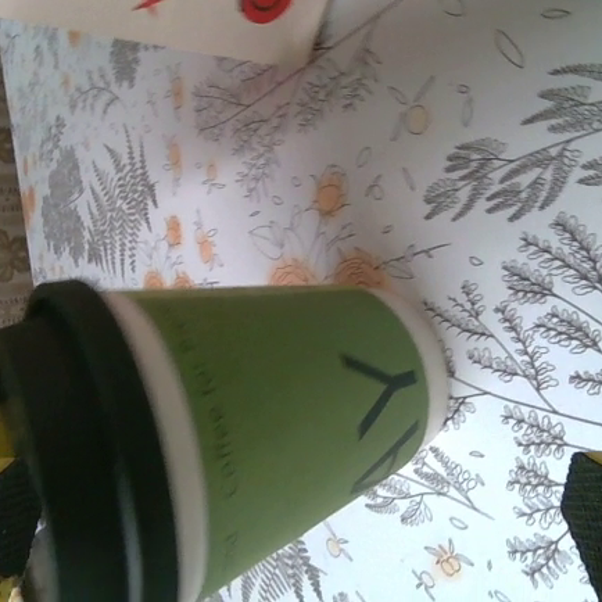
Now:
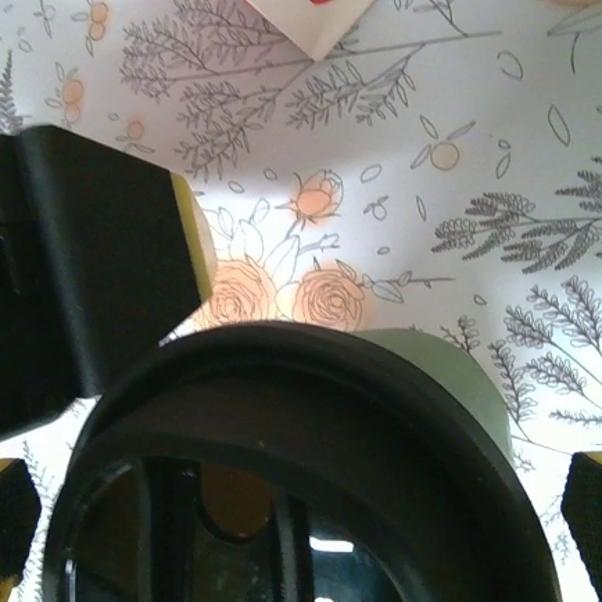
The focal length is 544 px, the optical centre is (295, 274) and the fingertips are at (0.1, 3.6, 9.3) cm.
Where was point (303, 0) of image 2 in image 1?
[250, 26]
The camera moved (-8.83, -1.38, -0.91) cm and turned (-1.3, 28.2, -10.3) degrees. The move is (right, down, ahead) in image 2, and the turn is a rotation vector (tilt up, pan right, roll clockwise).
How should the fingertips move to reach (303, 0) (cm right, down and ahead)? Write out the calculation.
Match in image 1: (250, 26)
Lens distortion: small
With the camera's turn undone = (250, 26) rotated by (1.3, -28.2, 10.3) degrees = (2, -63)
Shift in x = 2 - 303 = -301 px
Pixels from centre = 2 - 295 = -293 px
Depth = (focal length * move right - pixels from centre * move ahead) / shift = (544 * (-8.83) - (-293) * (-0.91)) / (-301) = (-4803.52 - 266.63) / (-301) = -5070.15 / (-301) = 16.8 cm
Right of the camera = (x - centre x) * depth / focal length = (303 - 295) * 16.8 / 544 = 0.2 cm
Down from the camera = (y - centre y) * depth / focal length = (0 - 274) * 16.8 / 544 = -8.5 cm
Offset = (right, down, depth) - fingertips = (0.2, -8.5, 16.8) - (0.1, 3.6, 9.3) = (0.1, -12.1, 7.5) cm
Would closing now pinch that exact spot? no
